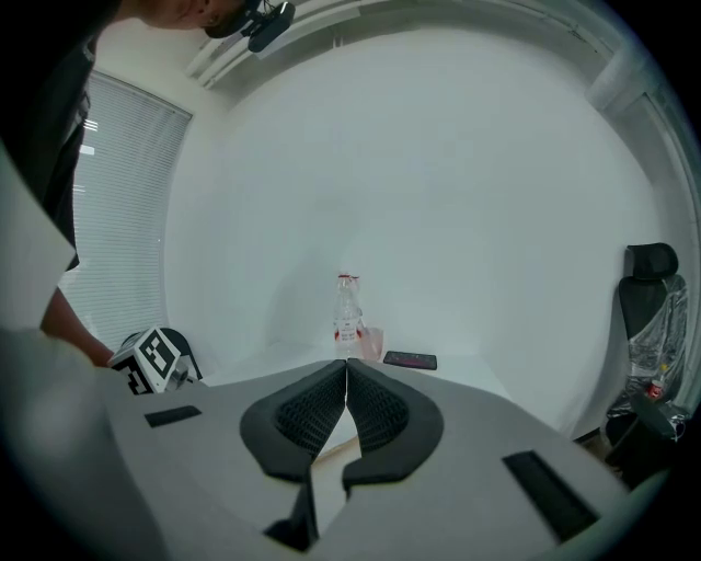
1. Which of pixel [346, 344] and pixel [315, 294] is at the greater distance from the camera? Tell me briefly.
Of the pair pixel [346, 344] and pixel [315, 294], the one farther out is pixel [315, 294].
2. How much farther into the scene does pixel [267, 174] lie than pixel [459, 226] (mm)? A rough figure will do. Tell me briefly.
How much farther pixel [267, 174] is than pixel [459, 226] from the camera: 246 mm.
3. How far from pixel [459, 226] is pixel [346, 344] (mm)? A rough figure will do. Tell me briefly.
Going straight from pixel [346, 344] to pixel [459, 226] covers 526 mm.
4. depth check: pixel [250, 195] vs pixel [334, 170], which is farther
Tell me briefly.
Between pixel [334, 170] and pixel [250, 195], the one that lies farther from the camera is pixel [250, 195].
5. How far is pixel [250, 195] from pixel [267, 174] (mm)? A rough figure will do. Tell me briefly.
The direct distance between pixel [250, 195] and pixel [267, 174] works out to 145 mm.
